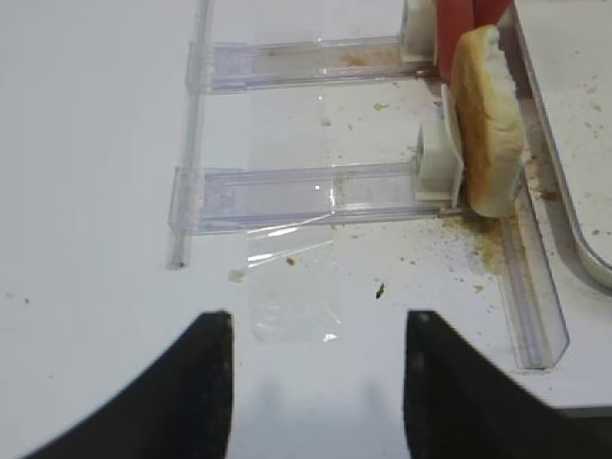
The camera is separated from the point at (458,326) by 28.7 cm.
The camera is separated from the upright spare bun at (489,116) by 25.1 cm.
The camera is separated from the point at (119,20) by 41.8 cm.
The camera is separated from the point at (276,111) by 36.5 cm.
